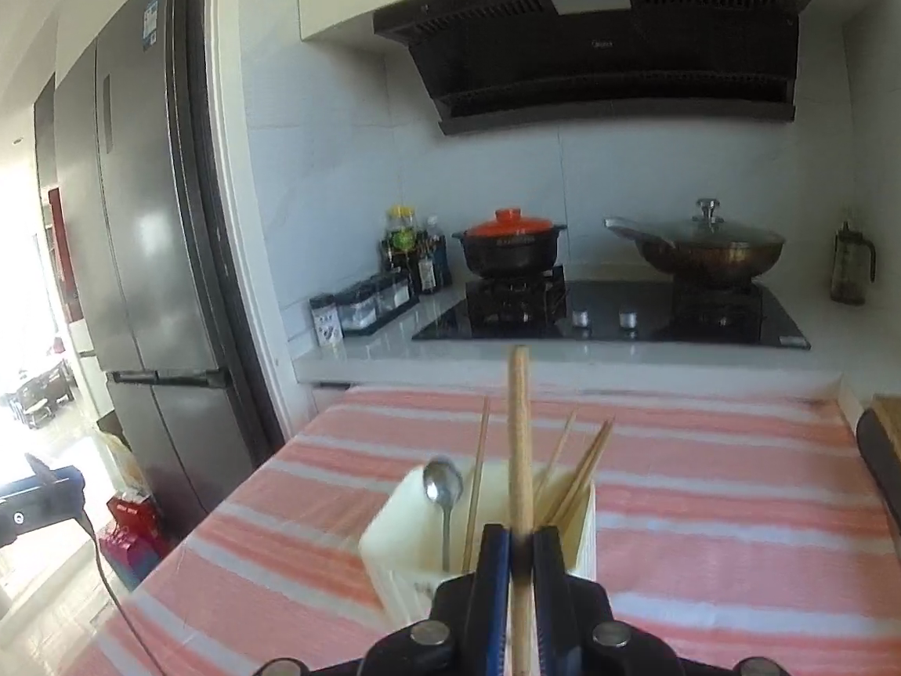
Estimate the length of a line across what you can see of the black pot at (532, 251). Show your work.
True size ≈ 19.9 cm
Opposite edges: (464, 256), (557, 249)
Apparent size = √((557 − 464)² + (256 − 249)²) = 93 px
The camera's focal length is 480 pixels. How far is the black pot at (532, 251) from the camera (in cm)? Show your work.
Distance from the camera = focal length × true size / apparent size = 480 × 19.9 / 93 = 102.7 cm
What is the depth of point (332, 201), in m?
1.010
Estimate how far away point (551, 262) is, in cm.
102.1
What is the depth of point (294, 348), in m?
0.946
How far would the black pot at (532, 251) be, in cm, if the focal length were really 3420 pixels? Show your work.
Distance from the camera = focal length × true size / apparent size = 3420 × 19.9 / 93 = 731.8 cm
